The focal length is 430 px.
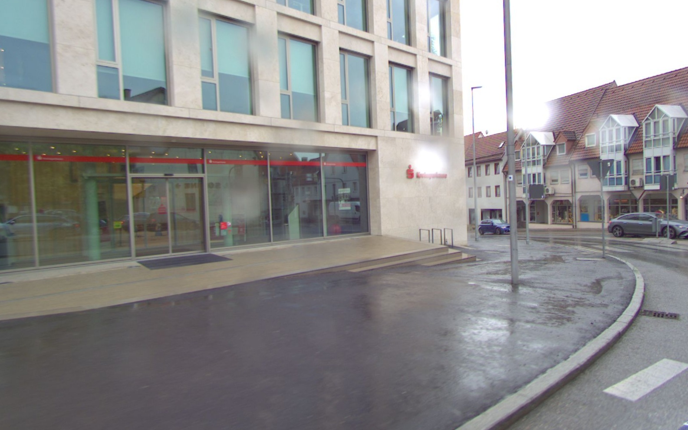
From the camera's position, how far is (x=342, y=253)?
1267 cm

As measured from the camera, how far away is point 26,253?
37.6 ft

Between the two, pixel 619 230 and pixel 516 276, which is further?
pixel 619 230

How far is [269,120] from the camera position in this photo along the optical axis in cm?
1435

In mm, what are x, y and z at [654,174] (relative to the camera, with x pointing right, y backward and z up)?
(25522, -34854, 3194)

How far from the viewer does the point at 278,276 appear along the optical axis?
9.32 metres

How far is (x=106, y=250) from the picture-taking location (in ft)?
41.2

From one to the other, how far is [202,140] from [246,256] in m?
3.94

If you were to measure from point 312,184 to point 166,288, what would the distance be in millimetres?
59039

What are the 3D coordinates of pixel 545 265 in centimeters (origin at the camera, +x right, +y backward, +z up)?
(535, -1135, -128)

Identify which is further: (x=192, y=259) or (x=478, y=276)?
(x=192, y=259)

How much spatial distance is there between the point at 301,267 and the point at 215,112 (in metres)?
5.90

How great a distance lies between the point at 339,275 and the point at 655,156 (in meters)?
36.1

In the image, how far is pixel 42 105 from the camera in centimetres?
1040

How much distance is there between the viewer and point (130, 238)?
41.8ft

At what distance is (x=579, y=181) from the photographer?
139ft

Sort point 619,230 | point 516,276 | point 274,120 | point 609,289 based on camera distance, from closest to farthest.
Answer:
1. point 609,289
2. point 516,276
3. point 274,120
4. point 619,230

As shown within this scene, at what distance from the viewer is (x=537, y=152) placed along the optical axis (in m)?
46.3

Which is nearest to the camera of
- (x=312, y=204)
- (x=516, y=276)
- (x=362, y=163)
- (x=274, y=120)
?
(x=516, y=276)

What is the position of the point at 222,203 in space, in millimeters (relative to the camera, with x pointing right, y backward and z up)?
(-12461, -44523, 1086)

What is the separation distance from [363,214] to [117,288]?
37.7 feet

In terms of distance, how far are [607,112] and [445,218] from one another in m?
31.5

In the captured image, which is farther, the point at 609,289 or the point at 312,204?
the point at 312,204
